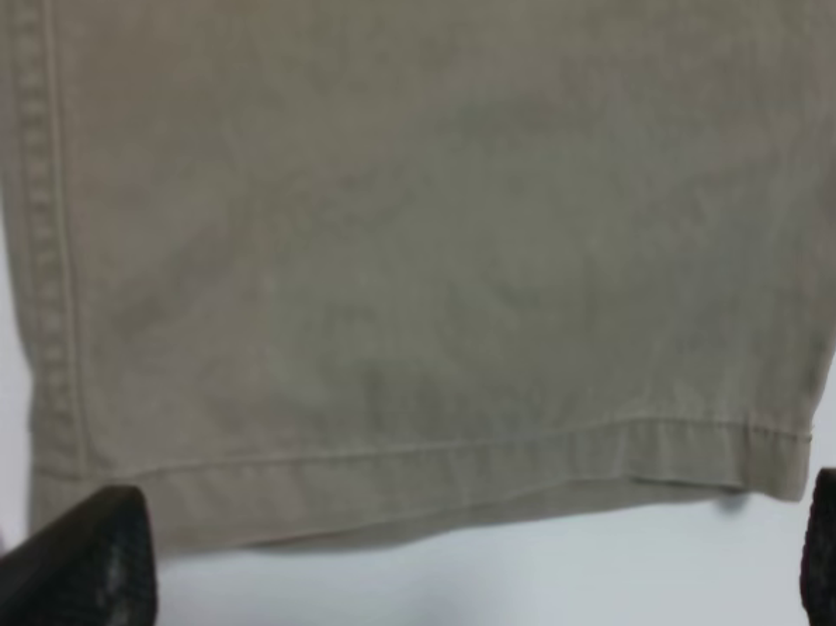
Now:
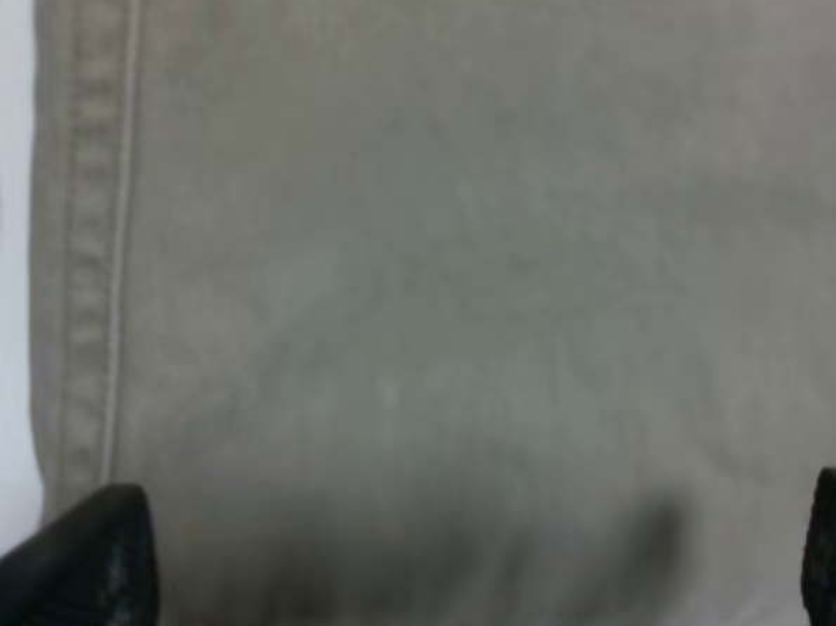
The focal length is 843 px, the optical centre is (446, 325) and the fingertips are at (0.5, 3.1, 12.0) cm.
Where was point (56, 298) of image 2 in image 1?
[23, 234]
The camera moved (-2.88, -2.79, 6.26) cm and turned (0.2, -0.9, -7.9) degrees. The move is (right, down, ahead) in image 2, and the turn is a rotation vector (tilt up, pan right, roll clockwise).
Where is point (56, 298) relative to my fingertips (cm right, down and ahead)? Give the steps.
Same point in image 1: (23, 234)
Lens distortion: small
Corrected for the turn = (23, 234) rotated by (-0.2, 0.9, 7.9) degrees = (56, 182)
Parallax in y = 182 − 298 = -116 px
Pixels from centre = 182 − 325 = -143 px
Depth = (focal length × move down − pixels from centre × move ahead) ÷ parallax = (843 × (-2.79) − (-143) × 6.26) ÷ (-116) = (-2351.97 − (-895.18)) ÷ (-116) = -1456.79 ÷ (-116) = 12.6 cm
Right of the camera = (x − centre x) × depth ÷ focal length = (56 − 446) × 12.6 ÷ 843 = -5.8 cm
Down from the camera = (y − centre y) × depth ÷ focal length = (298 − 325) × 12.6 ÷ 843 = -0.4 cm
Offset = (right, down, depth) − fingertips = (-5.8, -0.4, 12.6) − (0.5, 3.1, 12.0) = (-6.3, -3.5, 0.6) cm
Between the fingers? no
